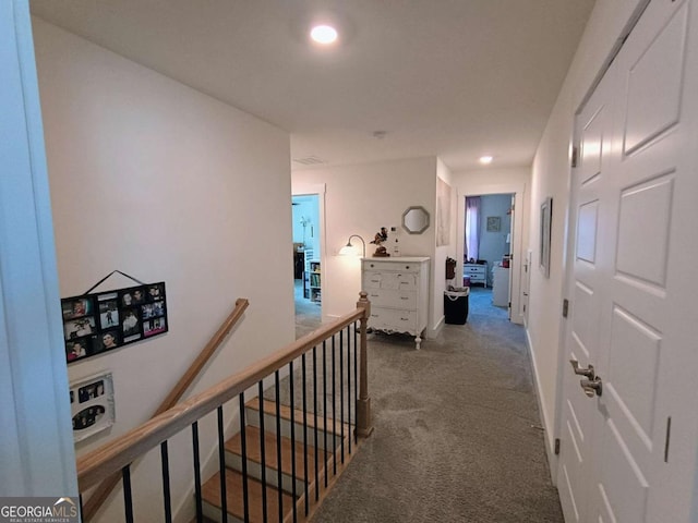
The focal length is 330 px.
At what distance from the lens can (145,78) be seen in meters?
1.91

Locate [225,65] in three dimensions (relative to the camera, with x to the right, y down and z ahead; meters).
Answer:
(-0.72, -1.14, 1.89)

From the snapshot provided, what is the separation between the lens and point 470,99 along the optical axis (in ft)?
7.75

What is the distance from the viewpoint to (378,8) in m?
1.41

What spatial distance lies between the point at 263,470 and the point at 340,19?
2000 mm

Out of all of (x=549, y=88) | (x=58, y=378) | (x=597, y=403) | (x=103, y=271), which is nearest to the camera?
(x=58, y=378)

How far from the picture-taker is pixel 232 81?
208 centimetres

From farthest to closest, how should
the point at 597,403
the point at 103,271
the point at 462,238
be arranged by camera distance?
the point at 462,238 > the point at 103,271 > the point at 597,403

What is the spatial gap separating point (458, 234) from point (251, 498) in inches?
184

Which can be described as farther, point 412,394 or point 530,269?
point 530,269

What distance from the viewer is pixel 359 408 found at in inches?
91.0

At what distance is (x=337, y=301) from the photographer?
4961 mm

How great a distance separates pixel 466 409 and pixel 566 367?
1.11m

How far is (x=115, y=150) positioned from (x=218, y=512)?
2.56 meters

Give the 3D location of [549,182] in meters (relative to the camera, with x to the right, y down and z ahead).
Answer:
(1.62, -0.64, 2.63)

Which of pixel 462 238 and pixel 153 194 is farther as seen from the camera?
pixel 462 238

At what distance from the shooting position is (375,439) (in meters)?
2.28

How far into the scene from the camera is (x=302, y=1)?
4.50 ft

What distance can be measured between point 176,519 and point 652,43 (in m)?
3.37

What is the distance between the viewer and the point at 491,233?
8.06 metres

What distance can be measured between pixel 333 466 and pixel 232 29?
2468mm

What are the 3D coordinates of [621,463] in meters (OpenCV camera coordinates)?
(0.79, 0.59, 0.94)

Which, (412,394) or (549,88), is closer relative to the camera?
(549,88)
